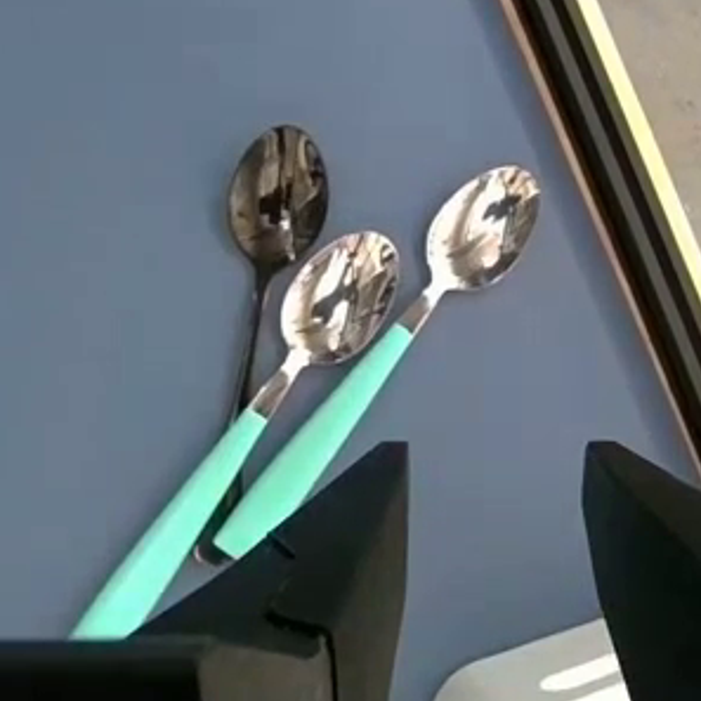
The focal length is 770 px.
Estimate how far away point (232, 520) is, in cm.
28.8
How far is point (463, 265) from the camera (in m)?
0.323
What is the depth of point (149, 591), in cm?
27.8
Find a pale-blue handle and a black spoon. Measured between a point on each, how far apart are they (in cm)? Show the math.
Pale-blue handle: at (291, 475), depth ≈ 29.5 cm
Black spoon: at (282, 190), depth ≈ 30.0 cm
Difference across the image ≈ 11.1 cm
Depth difference = 30.0 - 29.5 = 0.5 cm
Straight-line distance = √(difference across the image² + depth difference²) = √(11.1² + 0.5²) = 11.1 cm
